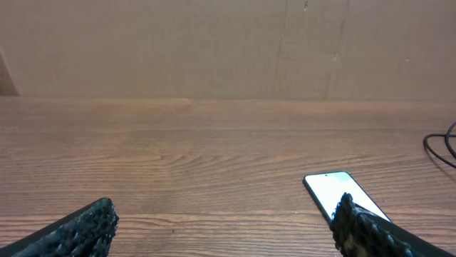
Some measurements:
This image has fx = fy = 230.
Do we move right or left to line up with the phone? My answer: right.
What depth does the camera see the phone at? I'd say 0.339 m.
